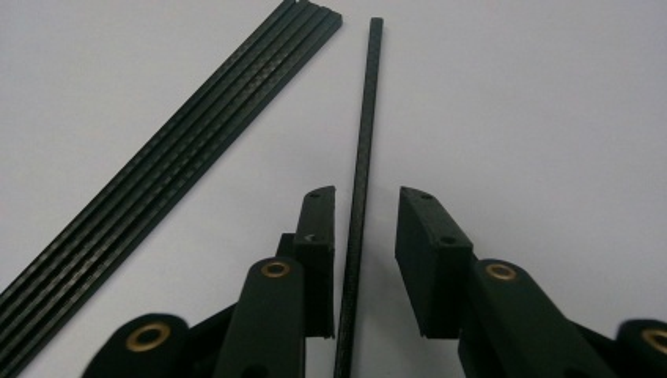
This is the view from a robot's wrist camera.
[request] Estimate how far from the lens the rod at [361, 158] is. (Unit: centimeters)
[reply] 13.9 cm
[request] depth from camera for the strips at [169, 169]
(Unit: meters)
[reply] 0.141 m
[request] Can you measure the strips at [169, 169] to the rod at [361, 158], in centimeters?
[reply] 7.9 cm
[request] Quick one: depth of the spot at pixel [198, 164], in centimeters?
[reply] 14.0 cm
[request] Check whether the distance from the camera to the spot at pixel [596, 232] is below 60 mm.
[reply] nope
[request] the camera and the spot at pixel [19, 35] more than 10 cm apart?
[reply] yep
